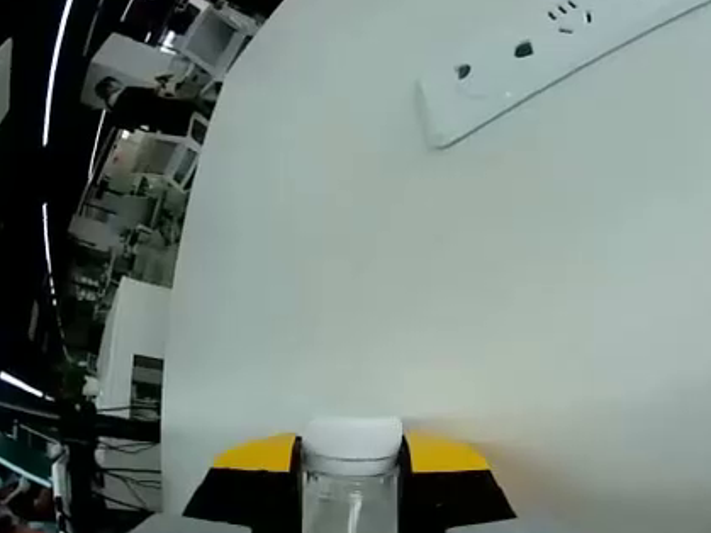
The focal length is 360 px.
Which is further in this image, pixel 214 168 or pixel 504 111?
pixel 214 168

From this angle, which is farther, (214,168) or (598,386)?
(214,168)

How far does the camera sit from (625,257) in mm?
89

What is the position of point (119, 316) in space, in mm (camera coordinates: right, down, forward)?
(-1169, 245, 1484)

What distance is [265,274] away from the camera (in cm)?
26.5

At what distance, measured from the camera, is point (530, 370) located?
10.5 centimetres

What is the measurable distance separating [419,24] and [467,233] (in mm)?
162

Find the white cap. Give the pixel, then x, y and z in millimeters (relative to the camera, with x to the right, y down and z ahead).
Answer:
[352, 442], at (-1, 57, 107)

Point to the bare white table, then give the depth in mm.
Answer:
(511, 270), 120 mm

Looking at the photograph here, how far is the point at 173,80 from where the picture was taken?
2.410 meters

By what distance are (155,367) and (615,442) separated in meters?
1.851

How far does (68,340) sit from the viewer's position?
3853mm

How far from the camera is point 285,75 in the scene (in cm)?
37.3

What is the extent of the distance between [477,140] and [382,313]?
90mm

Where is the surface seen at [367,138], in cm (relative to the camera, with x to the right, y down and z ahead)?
(0.8, -7.9, 21.1)

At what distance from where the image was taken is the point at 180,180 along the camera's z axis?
8.851ft

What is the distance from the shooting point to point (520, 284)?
11.6 cm

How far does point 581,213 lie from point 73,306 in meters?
5.734

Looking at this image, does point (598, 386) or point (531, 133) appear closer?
point (598, 386)

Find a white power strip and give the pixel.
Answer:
(606,22)
